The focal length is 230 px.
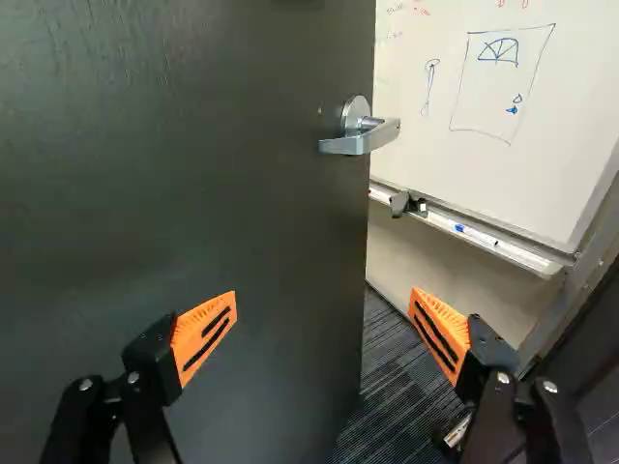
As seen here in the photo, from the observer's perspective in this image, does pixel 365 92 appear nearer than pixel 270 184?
No

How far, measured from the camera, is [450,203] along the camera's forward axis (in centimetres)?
74.1

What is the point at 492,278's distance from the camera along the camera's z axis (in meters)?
0.811

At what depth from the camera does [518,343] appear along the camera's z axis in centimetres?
79.8

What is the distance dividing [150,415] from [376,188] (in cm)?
102.2

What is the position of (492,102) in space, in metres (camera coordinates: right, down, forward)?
(0.431, -0.346, 0.558)

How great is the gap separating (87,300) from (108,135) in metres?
0.106

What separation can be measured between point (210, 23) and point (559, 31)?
2.141 feet

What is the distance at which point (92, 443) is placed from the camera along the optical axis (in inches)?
3.21

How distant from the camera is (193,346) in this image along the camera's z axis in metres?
0.131

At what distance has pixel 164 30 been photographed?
0.479 ft

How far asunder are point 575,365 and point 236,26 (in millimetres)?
554

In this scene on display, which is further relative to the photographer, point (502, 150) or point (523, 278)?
point (523, 278)

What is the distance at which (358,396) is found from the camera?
36.80 inches

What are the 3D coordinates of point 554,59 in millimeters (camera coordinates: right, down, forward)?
(476, -370, 438)

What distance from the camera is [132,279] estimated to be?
0.167 m

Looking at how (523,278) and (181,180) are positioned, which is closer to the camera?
(181,180)

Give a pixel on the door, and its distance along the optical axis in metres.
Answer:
(173, 212), 0.180 metres
